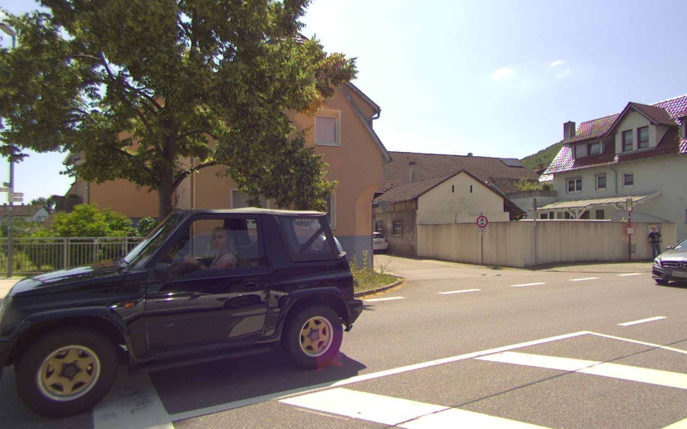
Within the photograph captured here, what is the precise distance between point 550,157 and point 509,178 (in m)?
4.90

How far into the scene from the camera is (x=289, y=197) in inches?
416

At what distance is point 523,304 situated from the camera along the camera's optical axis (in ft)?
27.0

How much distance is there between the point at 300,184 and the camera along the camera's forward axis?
10.7 m

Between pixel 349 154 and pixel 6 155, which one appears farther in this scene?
pixel 349 154

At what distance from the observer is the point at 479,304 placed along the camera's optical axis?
8.31 meters

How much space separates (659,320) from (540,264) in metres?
12.1

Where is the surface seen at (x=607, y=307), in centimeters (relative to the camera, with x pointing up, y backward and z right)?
(-167, -775, 493)

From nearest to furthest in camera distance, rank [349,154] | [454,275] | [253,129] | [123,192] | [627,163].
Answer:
[253,129], [454,275], [349,154], [123,192], [627,163]

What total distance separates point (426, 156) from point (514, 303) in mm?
38325

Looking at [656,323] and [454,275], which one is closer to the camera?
[656,323]

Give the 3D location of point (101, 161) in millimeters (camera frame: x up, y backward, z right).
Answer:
(1157, -9363, -5509)

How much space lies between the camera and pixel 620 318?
6819mm

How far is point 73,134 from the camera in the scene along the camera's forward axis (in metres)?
8.68

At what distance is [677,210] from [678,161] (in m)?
3.30

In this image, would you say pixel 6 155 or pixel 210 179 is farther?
pixel 210 179

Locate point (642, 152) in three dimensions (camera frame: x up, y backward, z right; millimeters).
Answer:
(4389, -30874, 22051)

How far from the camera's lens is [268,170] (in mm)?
10367

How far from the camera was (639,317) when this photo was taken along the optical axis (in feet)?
22.3

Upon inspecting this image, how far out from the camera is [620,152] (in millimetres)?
32630

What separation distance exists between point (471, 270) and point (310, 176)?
8.28 m

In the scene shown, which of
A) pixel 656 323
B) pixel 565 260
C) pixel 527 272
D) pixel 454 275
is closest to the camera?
pixel 656 323

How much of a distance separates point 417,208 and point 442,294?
1781cm
